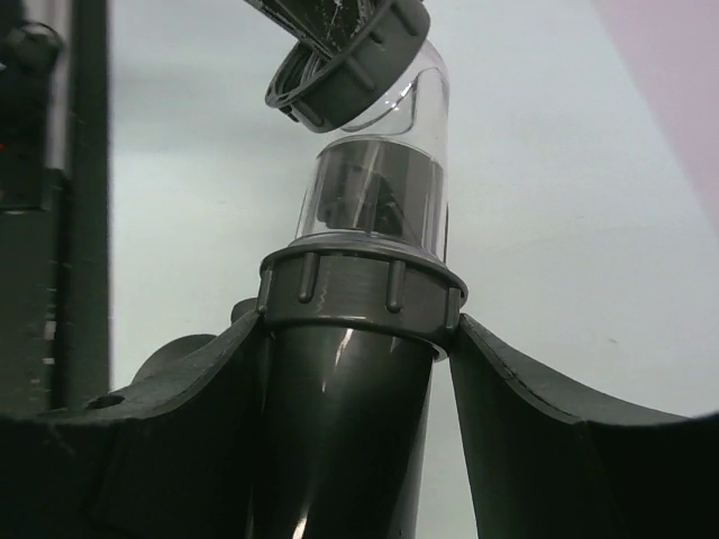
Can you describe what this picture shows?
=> A close-up from a gripper camera shows dark ribbed plastic collars joined to a clear tube, with dark gripper fingers at the bottom and a pale surface behind.
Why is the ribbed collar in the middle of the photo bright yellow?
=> It isn't yellow; the ribbed collar is dark grey.
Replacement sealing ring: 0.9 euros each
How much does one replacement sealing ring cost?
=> 0.9 euros
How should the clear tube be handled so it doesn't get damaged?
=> Hold it gently but firmly, and avoid dropping it or scratching its clear wall.
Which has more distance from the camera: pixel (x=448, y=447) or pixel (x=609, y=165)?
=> Pixel (x=609, y=165).
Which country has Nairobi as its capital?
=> Nairobi is the capital of Kenya.
